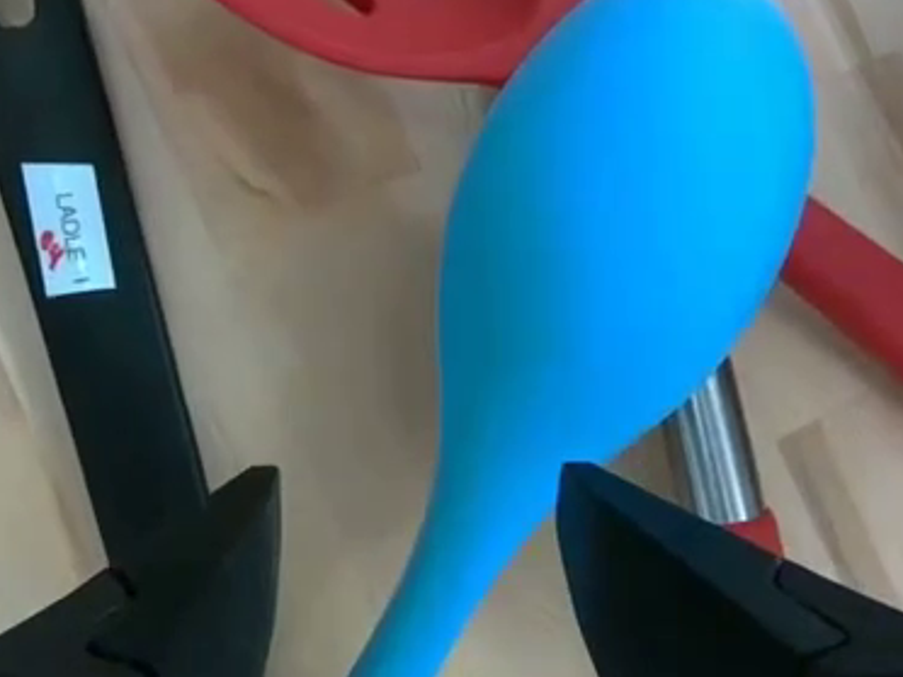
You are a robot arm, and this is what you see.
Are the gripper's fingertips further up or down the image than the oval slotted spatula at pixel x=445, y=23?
The gripper's fingertips are further down in the image.

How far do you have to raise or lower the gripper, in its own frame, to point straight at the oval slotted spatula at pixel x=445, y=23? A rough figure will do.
You'd move 6cm up.

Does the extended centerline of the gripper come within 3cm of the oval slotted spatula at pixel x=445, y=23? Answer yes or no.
no

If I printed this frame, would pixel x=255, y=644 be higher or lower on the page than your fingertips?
Pixel x=255, y=644 is lower in the frame.

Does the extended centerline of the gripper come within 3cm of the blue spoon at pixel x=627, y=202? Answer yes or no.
no

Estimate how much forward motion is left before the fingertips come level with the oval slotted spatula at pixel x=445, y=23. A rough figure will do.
Looks like 5cm.

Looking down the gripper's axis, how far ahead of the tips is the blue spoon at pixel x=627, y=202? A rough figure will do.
Approximately 2cm.

